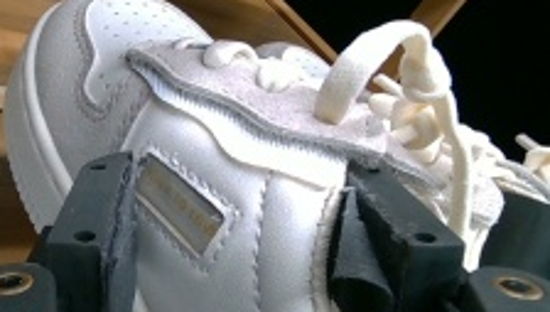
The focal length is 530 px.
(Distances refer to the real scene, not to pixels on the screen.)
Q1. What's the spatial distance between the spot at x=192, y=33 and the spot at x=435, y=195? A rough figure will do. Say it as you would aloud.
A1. eighty-four millimetres

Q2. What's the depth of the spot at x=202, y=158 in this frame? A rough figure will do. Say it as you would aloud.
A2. ninety-seven millimetres

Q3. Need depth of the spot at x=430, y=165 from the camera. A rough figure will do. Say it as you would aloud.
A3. one hundred twenty-five millimetres

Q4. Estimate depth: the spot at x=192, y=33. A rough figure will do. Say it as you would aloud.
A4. one hundred fifty-nine millimetres

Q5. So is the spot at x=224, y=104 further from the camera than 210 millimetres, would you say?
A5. no

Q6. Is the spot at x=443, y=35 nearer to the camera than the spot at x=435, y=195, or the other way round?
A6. the spot at x=435, y=195

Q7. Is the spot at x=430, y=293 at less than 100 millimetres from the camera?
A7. yes

